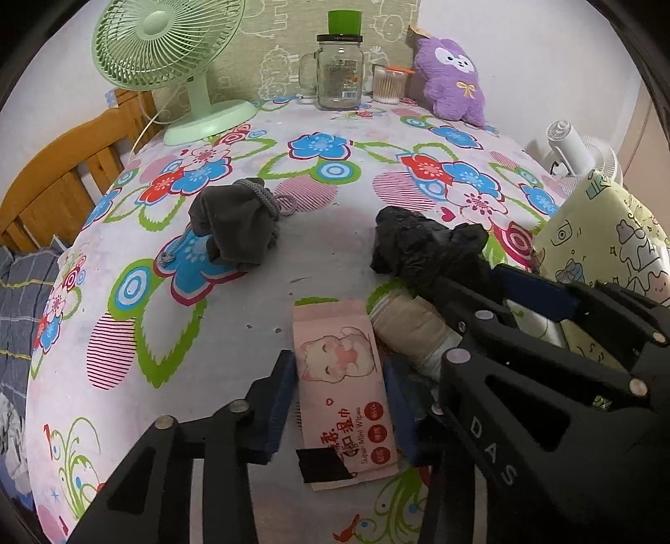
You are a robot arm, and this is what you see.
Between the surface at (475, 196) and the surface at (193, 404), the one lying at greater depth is the surface at (475, 196).
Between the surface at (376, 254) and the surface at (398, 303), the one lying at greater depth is the surface at (376, 254).
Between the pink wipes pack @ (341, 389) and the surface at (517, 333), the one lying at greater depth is the pink wipes pack @ (341, 389).
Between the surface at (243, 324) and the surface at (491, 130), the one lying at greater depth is the surface at (491, 130).
